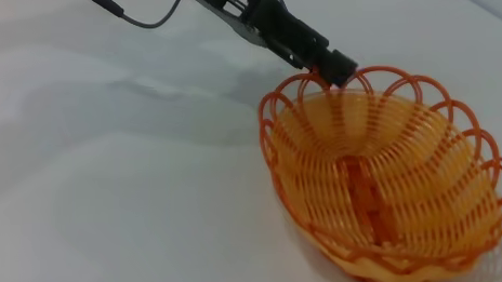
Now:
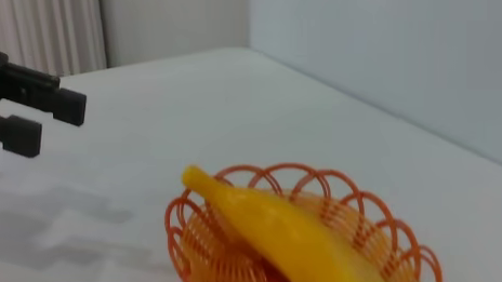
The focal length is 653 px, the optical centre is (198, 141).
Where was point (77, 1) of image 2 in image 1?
out of view
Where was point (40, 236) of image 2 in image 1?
[145, 114]
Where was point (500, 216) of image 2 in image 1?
out of view
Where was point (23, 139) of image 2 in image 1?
moved
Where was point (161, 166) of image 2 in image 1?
[260, 58]
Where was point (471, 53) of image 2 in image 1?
out of view
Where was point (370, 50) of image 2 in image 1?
out of view
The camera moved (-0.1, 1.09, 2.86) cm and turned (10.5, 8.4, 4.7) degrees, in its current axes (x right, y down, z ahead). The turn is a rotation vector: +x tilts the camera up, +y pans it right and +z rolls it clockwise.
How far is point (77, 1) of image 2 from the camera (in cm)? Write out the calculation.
In image 1: out of view, so can't triangulate
Depth by eye ≈ 145.8 cm
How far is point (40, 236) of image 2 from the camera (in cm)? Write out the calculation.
In image 1: (145, 114)
Lens distortion: small
Without the rotation = (145, 114) rotated by (-10.5, -8.4, -4.7) degrees = (48, 244)
Parallax in x = 48 - 40 = 8 px, too small to triangulate
Depth by eye ≈ 44.2 cm
